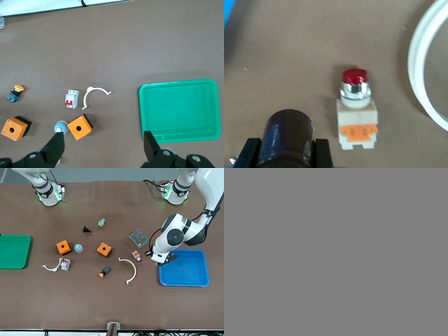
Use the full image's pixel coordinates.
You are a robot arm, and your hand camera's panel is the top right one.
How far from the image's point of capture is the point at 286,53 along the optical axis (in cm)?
27.8

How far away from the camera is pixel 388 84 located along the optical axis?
0.977 feet

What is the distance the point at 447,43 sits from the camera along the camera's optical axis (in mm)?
283

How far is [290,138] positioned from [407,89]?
0.610 feet

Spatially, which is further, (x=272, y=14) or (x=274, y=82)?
(x=274, y=82)

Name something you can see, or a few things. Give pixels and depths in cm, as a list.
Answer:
- capacitor [286, 153]: 13.1 cm

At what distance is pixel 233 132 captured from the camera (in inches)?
12.26

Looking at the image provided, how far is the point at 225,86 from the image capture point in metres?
0.29

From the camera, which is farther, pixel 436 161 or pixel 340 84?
pixel 436 161

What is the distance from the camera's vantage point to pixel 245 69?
282mm

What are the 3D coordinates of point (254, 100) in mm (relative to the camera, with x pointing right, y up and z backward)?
(-86, -17, -297)

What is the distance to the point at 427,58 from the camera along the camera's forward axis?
11.35 inches

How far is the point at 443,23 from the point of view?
27.4cm

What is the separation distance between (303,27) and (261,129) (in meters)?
0.12

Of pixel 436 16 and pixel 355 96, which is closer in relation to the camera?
pixel 436 16

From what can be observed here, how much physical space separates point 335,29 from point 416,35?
0.07 meters

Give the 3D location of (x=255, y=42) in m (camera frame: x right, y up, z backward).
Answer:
(-0.079, 0.041, -0.271)

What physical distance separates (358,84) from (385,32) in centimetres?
5.6
